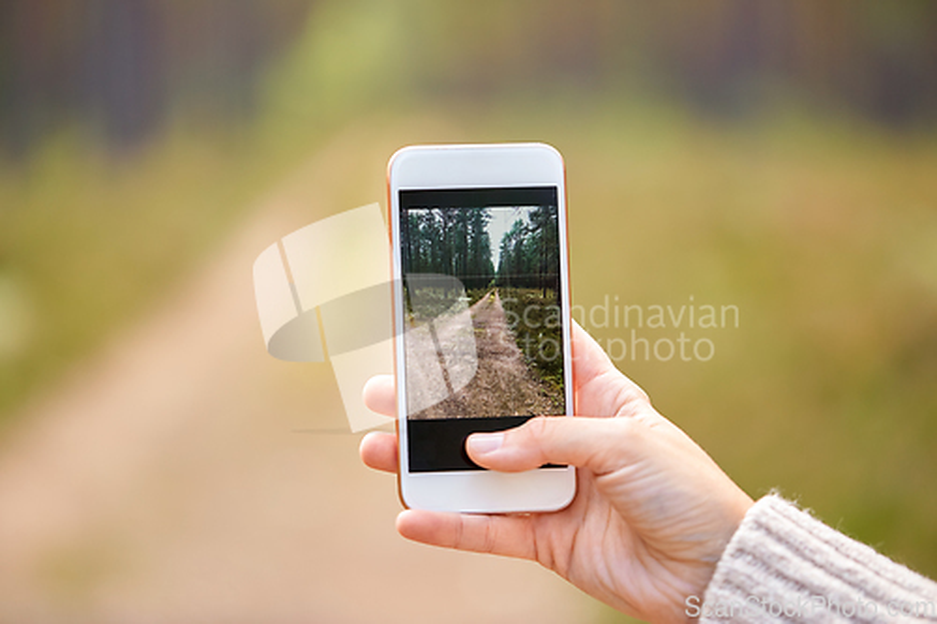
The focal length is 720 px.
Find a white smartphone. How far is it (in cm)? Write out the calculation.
Position in the image: (478, 317)
Edges: (478, 145), (478, 512)
Span in pixels = 512 - 145 = 367 px
Real span ≈ 13.7 cm
Distance = focal length · real span / span in pixels = 720 · 13.7 / 367 = 26.9 cm
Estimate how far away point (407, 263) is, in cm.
26.8
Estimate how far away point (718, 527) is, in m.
0.233
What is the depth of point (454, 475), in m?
0.260
